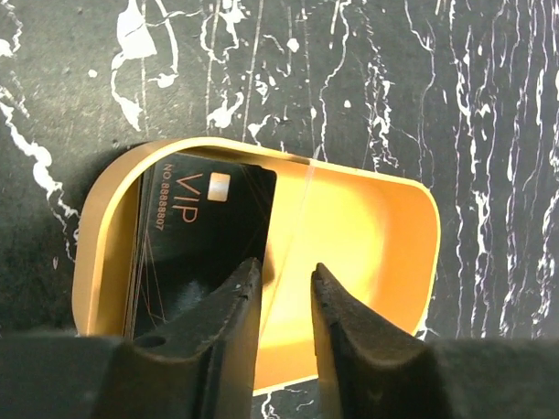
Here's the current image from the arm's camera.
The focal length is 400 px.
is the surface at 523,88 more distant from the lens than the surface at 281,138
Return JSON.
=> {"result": true}
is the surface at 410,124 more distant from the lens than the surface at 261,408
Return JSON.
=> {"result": true}
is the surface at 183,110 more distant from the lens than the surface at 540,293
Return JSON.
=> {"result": false}
